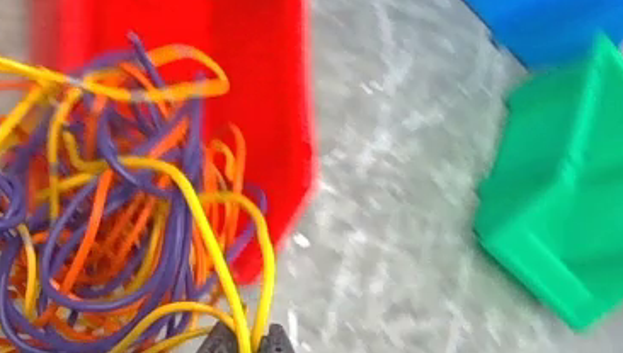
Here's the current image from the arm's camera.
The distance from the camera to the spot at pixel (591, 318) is 531 millimeters.
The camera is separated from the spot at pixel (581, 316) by 532 millimeters.
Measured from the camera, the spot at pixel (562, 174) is 480 millimeters away.
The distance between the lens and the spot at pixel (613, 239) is 566 millimeters.
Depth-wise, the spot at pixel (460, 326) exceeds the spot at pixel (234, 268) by 145 millimeters.
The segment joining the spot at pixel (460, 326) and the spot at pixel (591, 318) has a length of 105 millimeters.
